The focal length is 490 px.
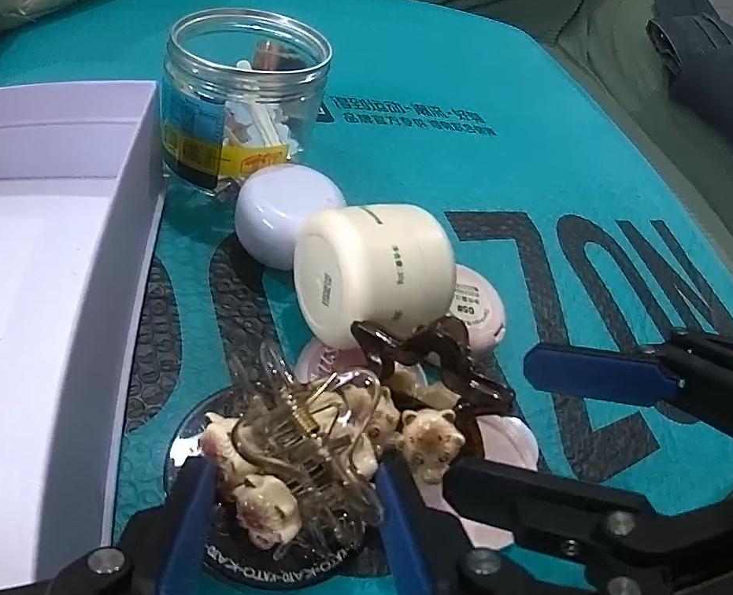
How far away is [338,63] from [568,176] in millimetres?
208

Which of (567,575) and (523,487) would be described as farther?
(567,575)

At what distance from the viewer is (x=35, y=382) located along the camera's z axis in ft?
0.47

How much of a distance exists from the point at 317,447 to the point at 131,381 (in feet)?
0.30

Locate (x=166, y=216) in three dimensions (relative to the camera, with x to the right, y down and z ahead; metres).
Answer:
(-0.094, -0.040, 0.215)

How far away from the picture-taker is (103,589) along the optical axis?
0.194ft

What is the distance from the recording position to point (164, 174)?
22.1cm

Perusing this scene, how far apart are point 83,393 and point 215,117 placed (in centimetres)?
12.9

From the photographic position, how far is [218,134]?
195 mm

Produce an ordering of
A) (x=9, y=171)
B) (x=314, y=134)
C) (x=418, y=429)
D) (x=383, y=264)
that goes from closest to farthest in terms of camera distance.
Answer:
(x=418, y=429) → (x=383, y=264) → (x=9, y=171) → (x=314, y=134)

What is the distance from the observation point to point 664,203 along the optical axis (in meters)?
0.42

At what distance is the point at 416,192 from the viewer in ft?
0.94

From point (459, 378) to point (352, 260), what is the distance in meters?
0.05

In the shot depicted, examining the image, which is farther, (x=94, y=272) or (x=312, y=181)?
(x=312, y=181)

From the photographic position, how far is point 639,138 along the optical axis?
22.76 inches

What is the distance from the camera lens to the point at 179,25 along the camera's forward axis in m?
0.19

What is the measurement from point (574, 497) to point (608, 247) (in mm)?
278

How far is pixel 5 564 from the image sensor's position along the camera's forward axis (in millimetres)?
103

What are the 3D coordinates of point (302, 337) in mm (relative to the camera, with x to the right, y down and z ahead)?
(-26, 16, 200)

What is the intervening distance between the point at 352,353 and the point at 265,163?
0.10 metres

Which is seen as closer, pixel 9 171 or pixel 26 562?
pixel 26 562

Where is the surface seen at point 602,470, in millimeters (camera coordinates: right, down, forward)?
(118, 80, 206)

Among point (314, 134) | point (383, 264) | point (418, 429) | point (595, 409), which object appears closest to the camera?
point (418, 429)
